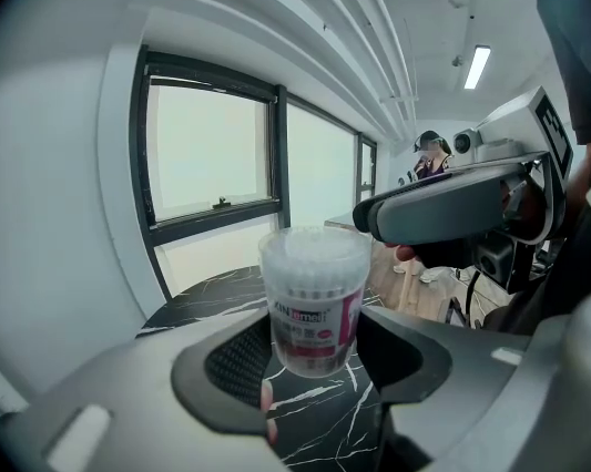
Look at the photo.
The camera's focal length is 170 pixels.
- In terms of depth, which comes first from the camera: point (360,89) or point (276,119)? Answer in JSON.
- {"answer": "point (276,119)"}
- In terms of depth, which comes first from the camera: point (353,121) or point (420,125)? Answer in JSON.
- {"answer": "point (353,121)"}
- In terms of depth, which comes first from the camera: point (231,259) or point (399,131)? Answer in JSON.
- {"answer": "point (231,259)"}
